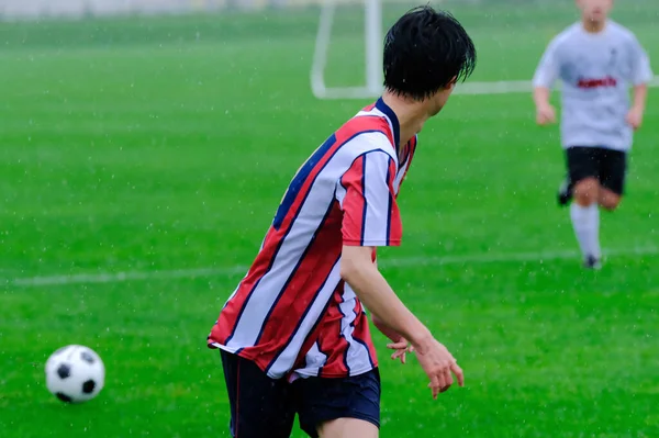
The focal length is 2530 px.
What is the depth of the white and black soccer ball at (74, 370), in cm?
1224.2
